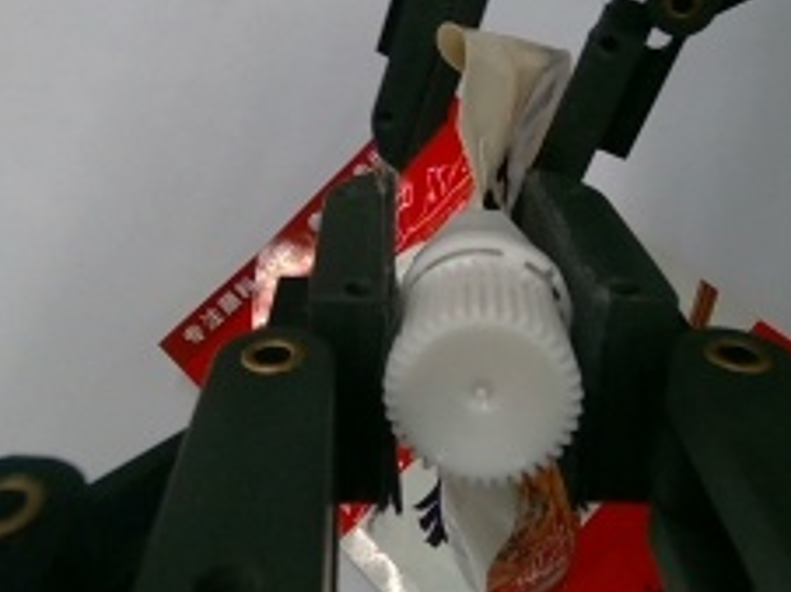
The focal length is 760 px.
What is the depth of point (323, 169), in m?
0.340
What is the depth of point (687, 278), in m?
0.280
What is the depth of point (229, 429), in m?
0.063
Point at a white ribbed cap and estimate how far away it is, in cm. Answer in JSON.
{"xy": [484, 394], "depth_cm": 7.7}
